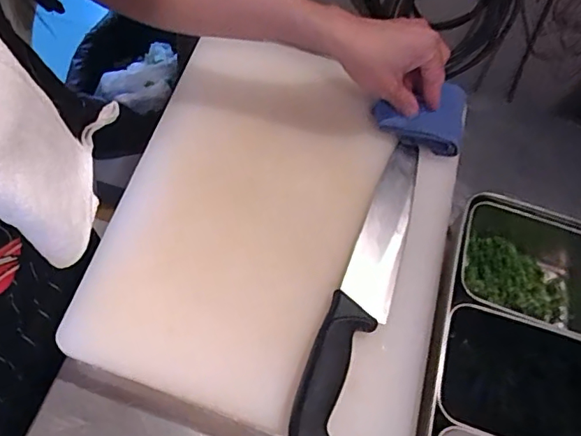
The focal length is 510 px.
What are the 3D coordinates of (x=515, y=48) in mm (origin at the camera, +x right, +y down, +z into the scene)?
(403, -310, 1063)

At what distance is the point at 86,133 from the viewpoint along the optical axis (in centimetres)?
32.5

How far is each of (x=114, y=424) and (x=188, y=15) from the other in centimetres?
36.4

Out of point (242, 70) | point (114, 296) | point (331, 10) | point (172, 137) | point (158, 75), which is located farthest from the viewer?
point (158, 75)

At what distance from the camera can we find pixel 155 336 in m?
0.408

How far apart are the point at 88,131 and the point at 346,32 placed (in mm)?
249

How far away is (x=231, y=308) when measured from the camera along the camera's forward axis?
1.423 ft

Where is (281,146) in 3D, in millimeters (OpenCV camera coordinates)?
(-13, -75, 549)

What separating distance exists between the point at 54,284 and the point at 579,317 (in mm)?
512

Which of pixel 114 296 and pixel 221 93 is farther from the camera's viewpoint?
pixel 221 93

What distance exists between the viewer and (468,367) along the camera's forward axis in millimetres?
478

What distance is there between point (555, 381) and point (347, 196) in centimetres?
23.3

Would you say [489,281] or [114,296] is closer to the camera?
[114,296]

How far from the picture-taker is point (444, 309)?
0.452 m

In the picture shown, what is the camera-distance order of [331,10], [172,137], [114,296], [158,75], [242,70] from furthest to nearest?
[158,75] > [242,70] > [172,137] > [331,10] > [114,296]

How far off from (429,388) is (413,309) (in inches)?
2.87

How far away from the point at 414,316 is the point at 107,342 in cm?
26.6

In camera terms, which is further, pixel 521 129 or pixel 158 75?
pixel 158 75

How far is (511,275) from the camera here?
530mm

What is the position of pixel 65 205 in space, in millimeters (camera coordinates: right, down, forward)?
(-137, -8, 292)

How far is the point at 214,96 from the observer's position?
1.815ft

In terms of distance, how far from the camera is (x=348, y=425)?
0.413m

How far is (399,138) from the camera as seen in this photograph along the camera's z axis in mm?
550
